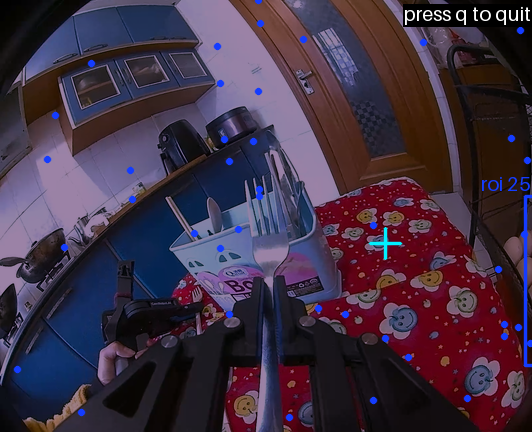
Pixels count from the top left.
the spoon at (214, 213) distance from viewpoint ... 252 mm
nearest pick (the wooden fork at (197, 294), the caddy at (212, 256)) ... the caddy
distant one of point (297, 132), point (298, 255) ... point (297, 132)
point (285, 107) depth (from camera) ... 1199 mm
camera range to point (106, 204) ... 898 mm
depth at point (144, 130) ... 1090 mm
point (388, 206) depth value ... 313 mm
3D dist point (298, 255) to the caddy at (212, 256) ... 98 mm
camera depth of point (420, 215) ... 254 mm
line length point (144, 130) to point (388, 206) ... 1457 mm
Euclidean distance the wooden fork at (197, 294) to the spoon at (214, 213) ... 228 mm
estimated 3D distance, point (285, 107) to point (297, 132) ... 192 mm
